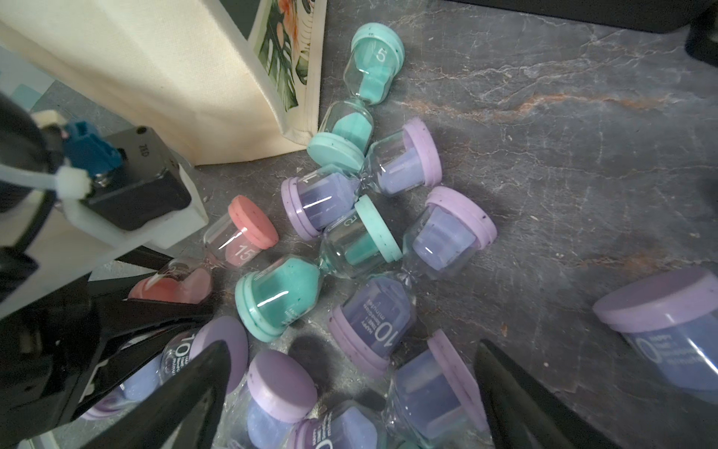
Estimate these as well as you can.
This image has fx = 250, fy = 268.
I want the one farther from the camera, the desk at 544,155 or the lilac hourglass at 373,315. The desk is the more distant one.
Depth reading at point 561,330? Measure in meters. About 0.141 m from the camera.
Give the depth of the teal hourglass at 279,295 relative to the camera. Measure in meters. It's about 0.151 m away.
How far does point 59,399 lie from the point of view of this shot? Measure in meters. 0.106 m from the camera.
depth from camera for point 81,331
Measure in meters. 0.115 m.
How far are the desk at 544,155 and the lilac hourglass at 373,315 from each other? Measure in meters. approx 0.153 m
